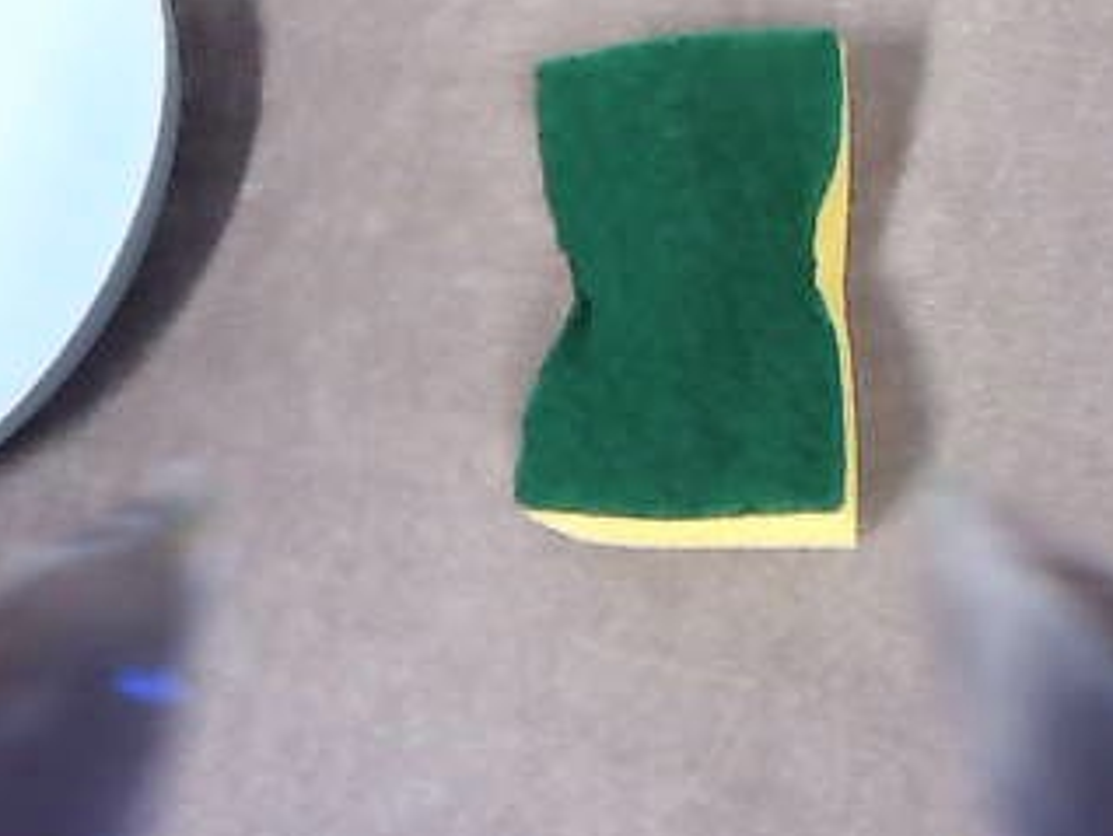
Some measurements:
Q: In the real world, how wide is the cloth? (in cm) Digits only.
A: 5.6
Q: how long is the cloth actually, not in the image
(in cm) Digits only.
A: 10.3
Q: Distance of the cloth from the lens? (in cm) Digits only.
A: 30.9
